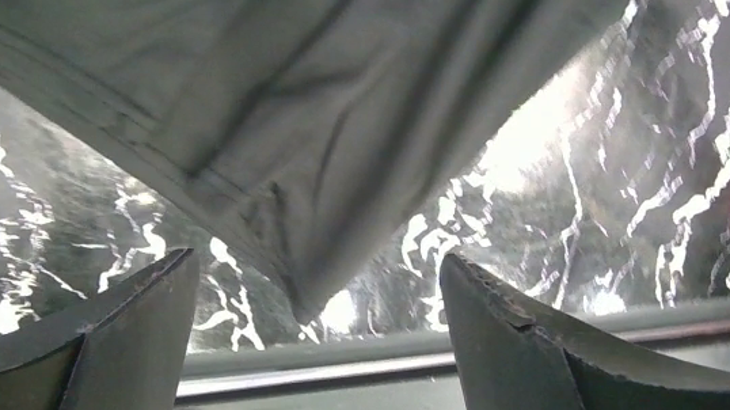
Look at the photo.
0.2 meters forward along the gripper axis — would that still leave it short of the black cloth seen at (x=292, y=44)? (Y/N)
N

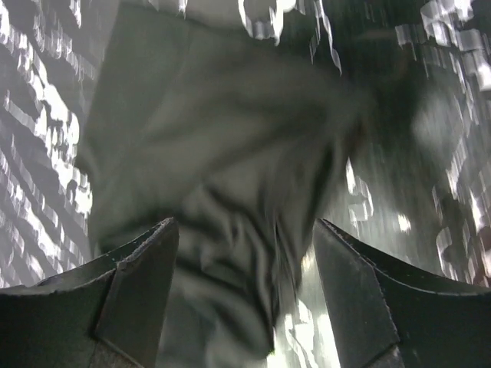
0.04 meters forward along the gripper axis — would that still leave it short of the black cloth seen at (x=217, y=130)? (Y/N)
Y

